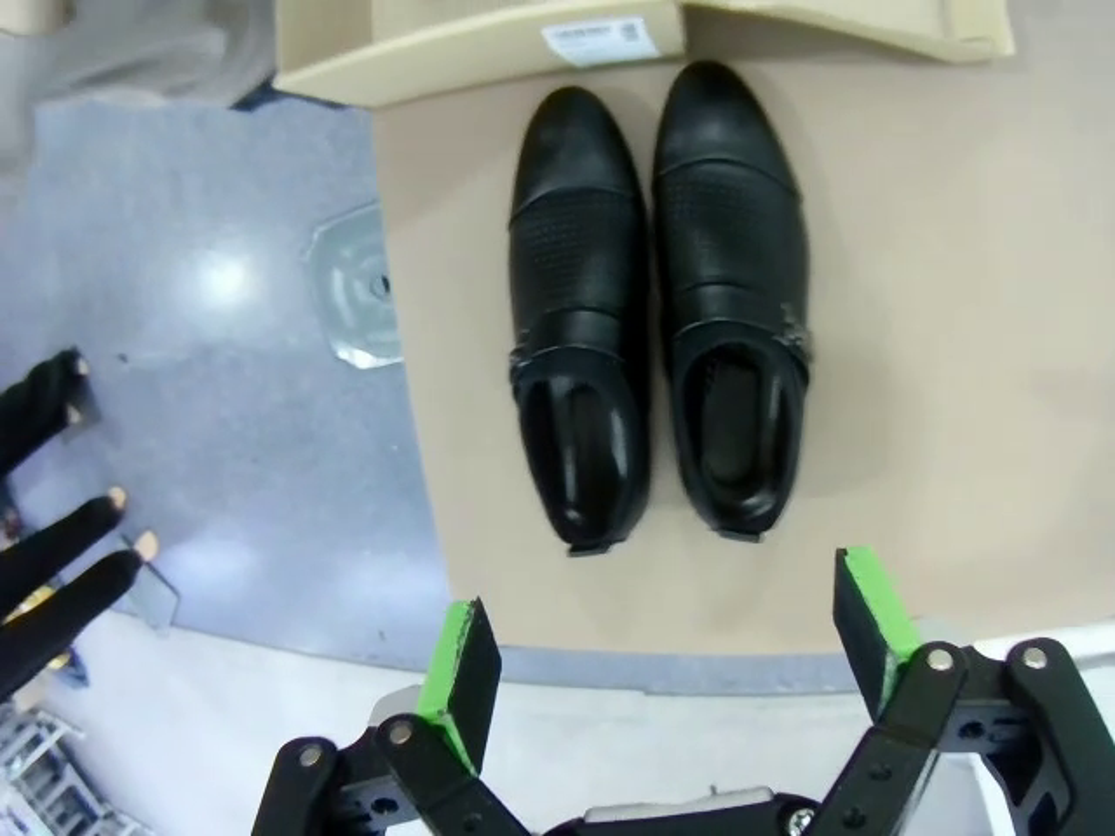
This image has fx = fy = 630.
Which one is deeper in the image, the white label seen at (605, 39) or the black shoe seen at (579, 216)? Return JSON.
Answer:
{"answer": "black shoe"}
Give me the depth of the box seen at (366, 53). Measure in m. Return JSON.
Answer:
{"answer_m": 0.277}
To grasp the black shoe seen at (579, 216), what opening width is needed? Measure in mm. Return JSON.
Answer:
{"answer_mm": 74}
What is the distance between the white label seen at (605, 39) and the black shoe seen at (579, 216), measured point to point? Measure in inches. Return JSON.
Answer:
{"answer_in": 4.0}
